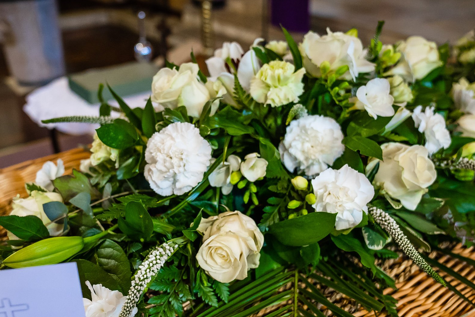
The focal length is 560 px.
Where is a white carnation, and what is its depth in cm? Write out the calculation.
Pixel: (176, 159)
Edge pixels: (159, 194), (192, 125)
Size in pixels = √((192 − 159)² + (194 − 125)²) = 76 px
Physical size ≈ 7.0 cm
Distance from the camera = focal length × physical size ÷ size in pixels = 560 × 7.0 ÷ 76 = 51.6 cm
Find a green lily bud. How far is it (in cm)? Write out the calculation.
Pixel: (49, 251)
Edge pixels: (3, 263), (102, 235)
Size in pixels = √((102 − 3)² + (263 − 235)²) = 103 px
Physical size ≈ 8.9 cm
Distance from the camera = focal length × physical size ÷ size in pixels = 560 × 8.9 ÷ 103 = 48.4 cm
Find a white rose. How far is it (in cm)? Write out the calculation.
Pixel: (334, 54)
Edge pixels: (300, 45), (374, 65)
Size in pixels = √((374 − 300)² + (65 − 45)²) = 77 px
Physical size ≈ 8.3 cm
Distance from the camera = focal length × physical size ÷ size in pixels = 560 × 8.3 ÷ 77 = 60.4 cm
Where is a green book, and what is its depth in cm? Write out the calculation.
Pixel: (117, 79)
Edge pixels: (70, 87), (157, 70)
Size in pixels = √((157 − 70)² + (87 − 70)²) = 89 px
Physical size ≈ 24.6 cm
Distance from the camera = focal length × physical size ÷ size in pixels = 560 × 24.6 ÷ 89 = 154.8 cm
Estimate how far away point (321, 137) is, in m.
0.549
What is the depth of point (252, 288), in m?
0.558
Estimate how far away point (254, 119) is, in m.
0.594
